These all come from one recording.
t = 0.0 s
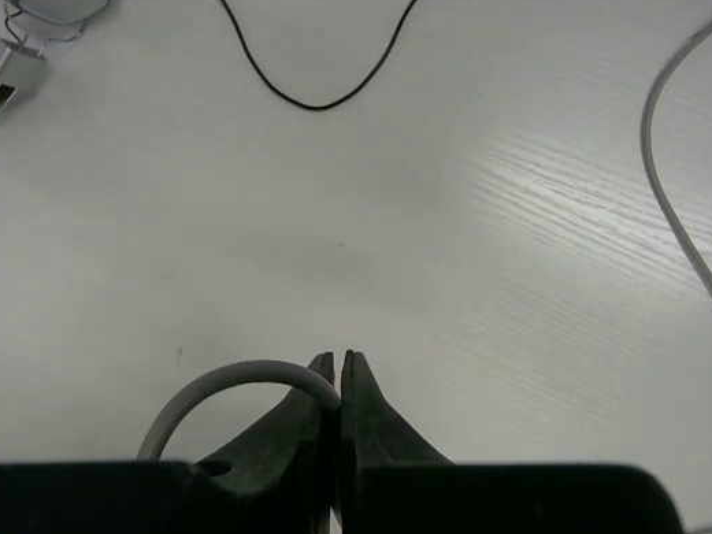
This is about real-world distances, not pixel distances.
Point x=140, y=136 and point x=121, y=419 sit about twenty centimetres from each other.
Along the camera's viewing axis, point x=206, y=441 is thirty-six centimetres out.
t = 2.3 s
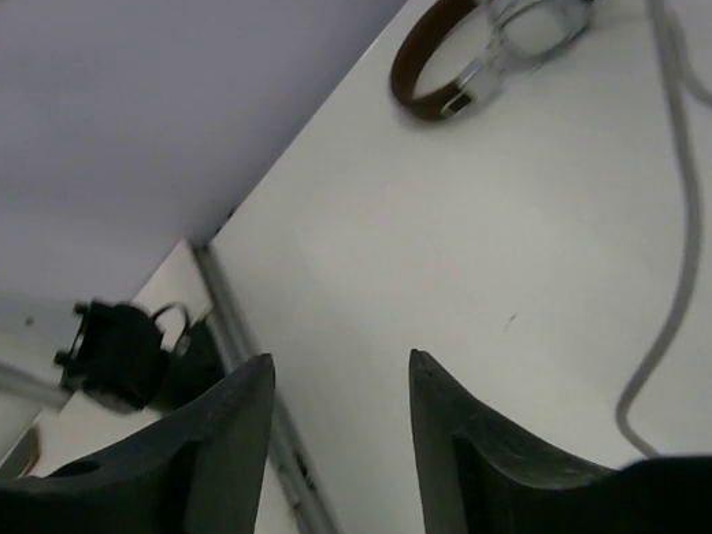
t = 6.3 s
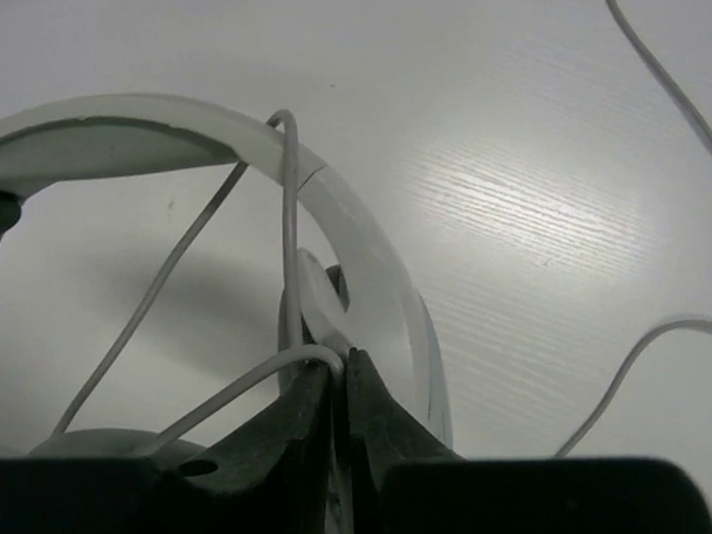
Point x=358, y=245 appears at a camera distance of seventeen centimetres.
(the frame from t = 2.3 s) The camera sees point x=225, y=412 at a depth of ten centimetres.
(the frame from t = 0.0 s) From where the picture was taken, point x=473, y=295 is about thirty-four centimetres away.
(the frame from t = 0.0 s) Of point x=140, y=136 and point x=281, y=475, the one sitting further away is point x=140, y=136.
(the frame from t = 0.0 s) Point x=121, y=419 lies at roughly thirty-seven centimetres from the camera.
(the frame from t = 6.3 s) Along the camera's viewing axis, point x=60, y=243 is thirty-six centimetres out.
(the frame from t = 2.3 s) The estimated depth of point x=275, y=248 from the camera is sixty-one centimetres.
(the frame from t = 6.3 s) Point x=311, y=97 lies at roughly thirty-six centimetres from the camera.
